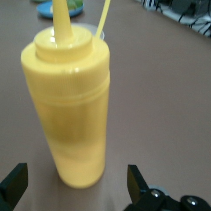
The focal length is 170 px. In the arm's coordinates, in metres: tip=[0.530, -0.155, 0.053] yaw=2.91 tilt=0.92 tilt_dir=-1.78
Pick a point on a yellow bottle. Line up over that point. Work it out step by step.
Yellow bottle: at (66, 100)
Going straight down, the gripper lands at: (79, 168)
Gap right in the picture ~ 0.000 m
Gap up in the picture ~ 0.000 m
Picture right, in the arm's axes = (cos(yaw), sin(yaw)) = (cos(2.91), sin(2.91)) = (-0.973, 0.230)
Picture up, in the arm's axes = (-sin(yaw), cos(yaw)) = (-0.230, -0.973)
Move = gap right * picture right + gap up * picture up = 0.000 * (-0.973, 0.230) + 0.000 * (-0.230, -0.973) = (0.000, 0.000) m
Target = tip + move = (0.530, -0.155) + (0.000, 0.000) = (0.530, -0.155) m
Distance to move = sqrt(0.000**2 + 0.000**2) = 0.000 m
Lined up before moving (within 0.02 m)? 0.000 < 0.02, so yes
